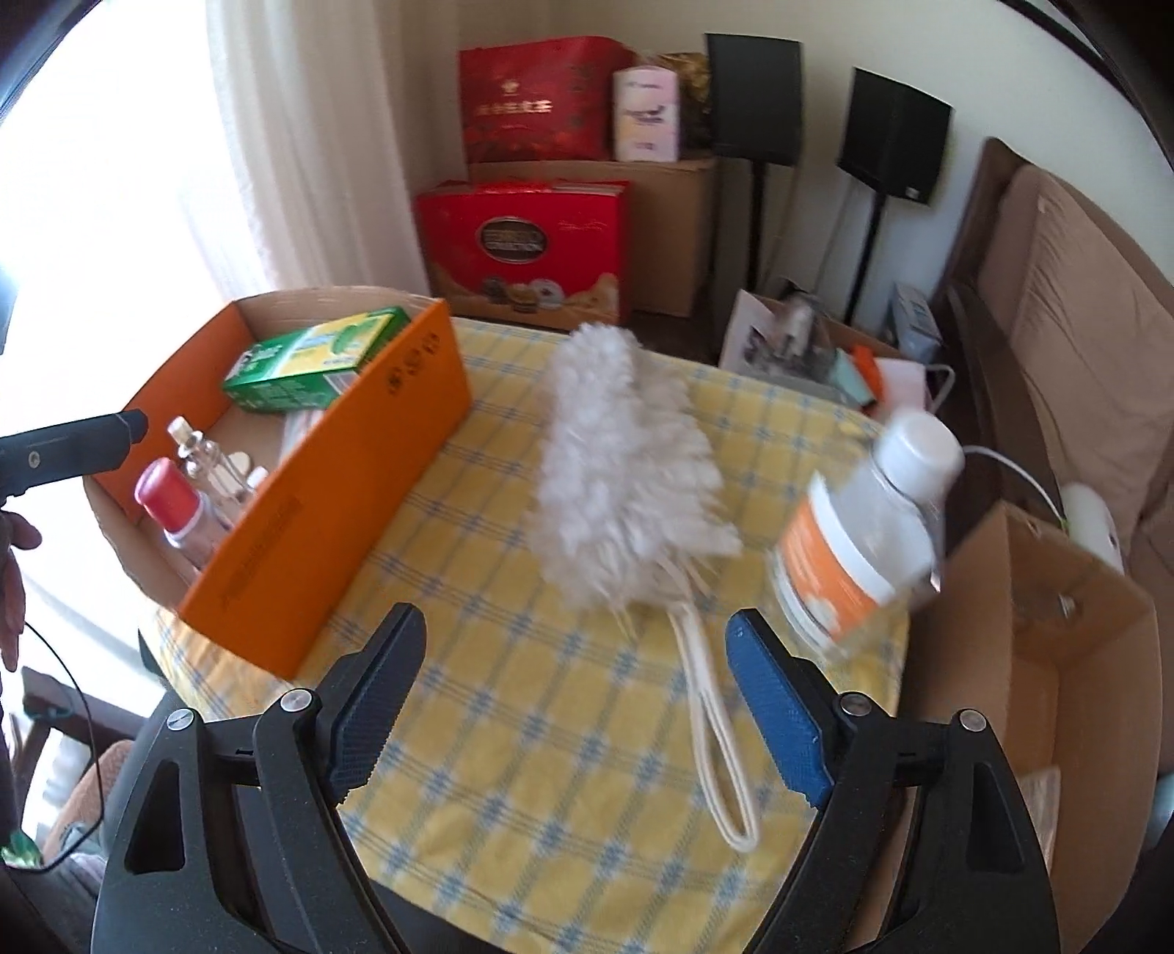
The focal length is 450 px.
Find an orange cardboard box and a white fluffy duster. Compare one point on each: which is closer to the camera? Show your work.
Orange cardboard box: at (275, 581), depth ≈ 17.9 cm
White fluffy duster: at (629, 481), depth ≈ 20.5 cm
Compare the depths: 17.9 < 20.5
Closer: orange cardboard box
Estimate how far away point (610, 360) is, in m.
0.257
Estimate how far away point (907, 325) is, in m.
0.613
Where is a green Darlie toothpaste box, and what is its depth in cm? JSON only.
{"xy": [299, 369], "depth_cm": 25.7}
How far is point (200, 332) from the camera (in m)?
0.306
